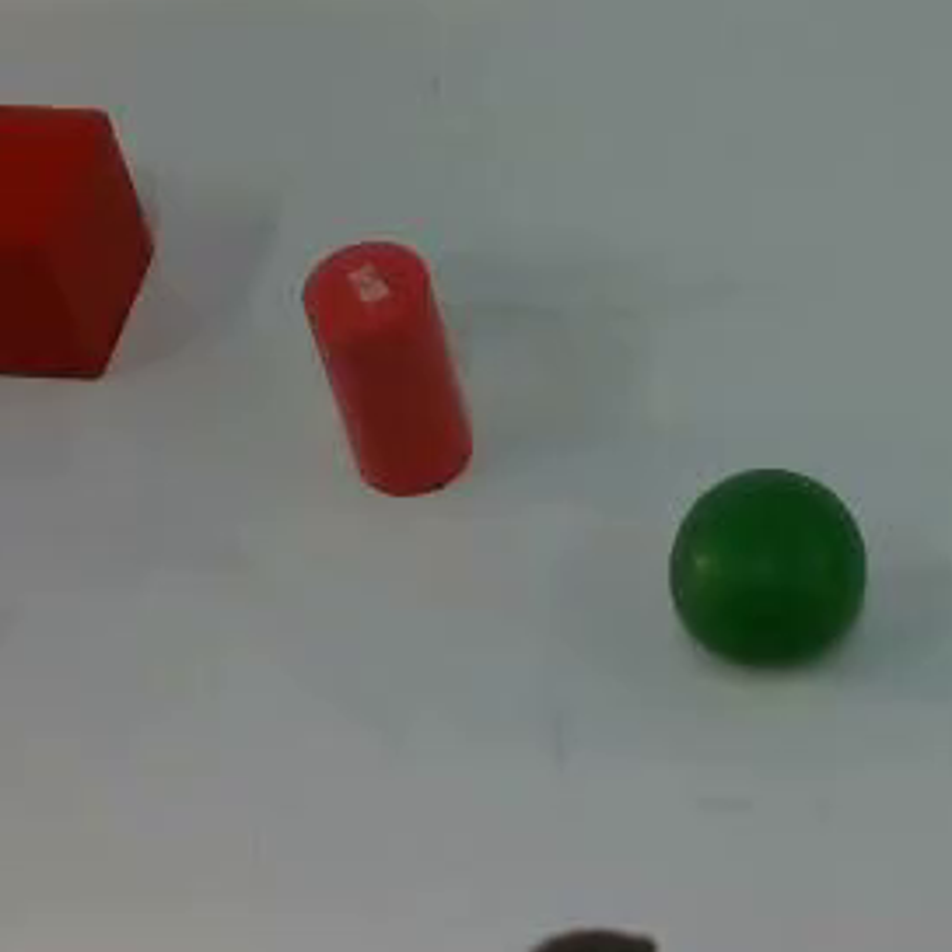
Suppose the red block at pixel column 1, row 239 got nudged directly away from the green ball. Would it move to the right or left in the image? left
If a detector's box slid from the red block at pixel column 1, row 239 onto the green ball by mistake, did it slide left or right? right
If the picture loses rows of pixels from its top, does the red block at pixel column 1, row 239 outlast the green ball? no
